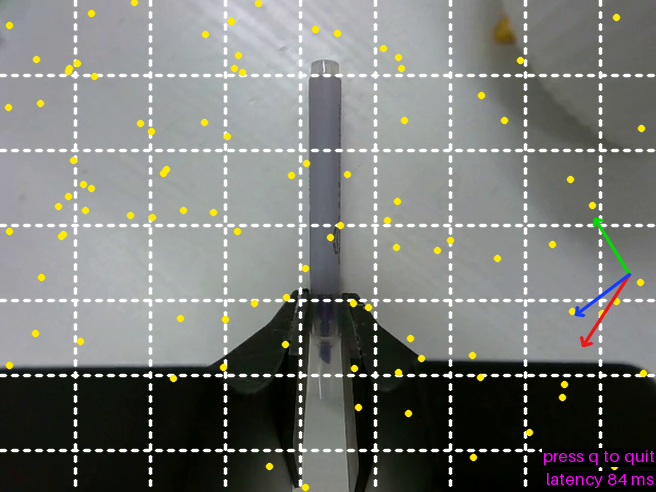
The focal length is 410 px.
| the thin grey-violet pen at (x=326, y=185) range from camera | 14.5 cm |
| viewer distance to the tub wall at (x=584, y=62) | 10.3 cm |
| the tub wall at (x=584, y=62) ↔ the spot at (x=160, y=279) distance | 15.2 cm |
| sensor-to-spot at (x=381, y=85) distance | 14.7 cm |
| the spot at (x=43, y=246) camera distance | 15.1 cm |
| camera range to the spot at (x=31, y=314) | 15.4 cm |
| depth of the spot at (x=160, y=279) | 15.4 cm |
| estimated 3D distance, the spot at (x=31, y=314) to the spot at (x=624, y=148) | 23.5 cm |
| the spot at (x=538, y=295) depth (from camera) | 15.7 cm |
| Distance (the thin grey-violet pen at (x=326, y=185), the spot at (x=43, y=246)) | 11.0 cm |
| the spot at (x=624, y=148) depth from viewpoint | 15.1 cm |
